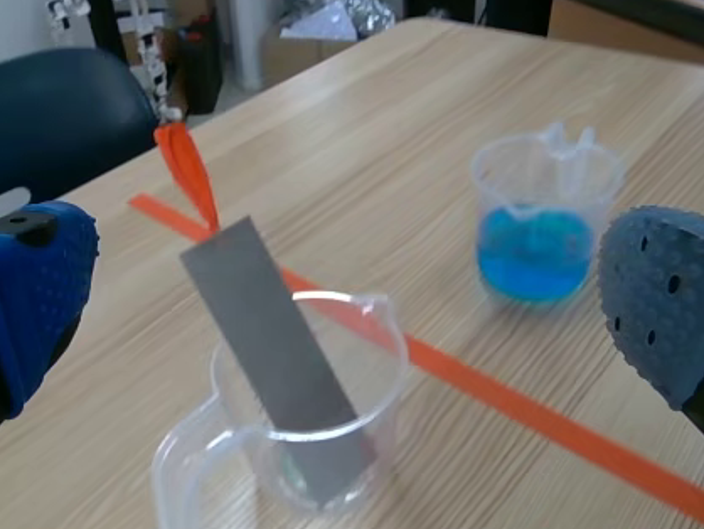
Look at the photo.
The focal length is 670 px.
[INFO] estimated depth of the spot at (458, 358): 16.9 in.
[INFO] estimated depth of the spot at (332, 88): 30.1 in.
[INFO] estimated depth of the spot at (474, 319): 17.9 in.
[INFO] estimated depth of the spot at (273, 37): 95.7 in.
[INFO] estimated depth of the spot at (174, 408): 15.8 in.
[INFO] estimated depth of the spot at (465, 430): 15.1 in.
